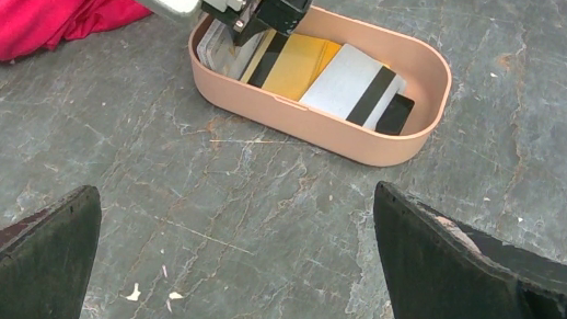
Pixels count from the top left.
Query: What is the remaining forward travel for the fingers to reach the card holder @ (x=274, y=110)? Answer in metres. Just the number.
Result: 0.146
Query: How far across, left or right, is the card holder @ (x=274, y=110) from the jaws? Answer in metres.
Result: 0.026 right
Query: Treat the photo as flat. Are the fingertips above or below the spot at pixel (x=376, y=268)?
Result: above
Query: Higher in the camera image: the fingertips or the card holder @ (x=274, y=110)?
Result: the card holder @ (x=274, y=110)
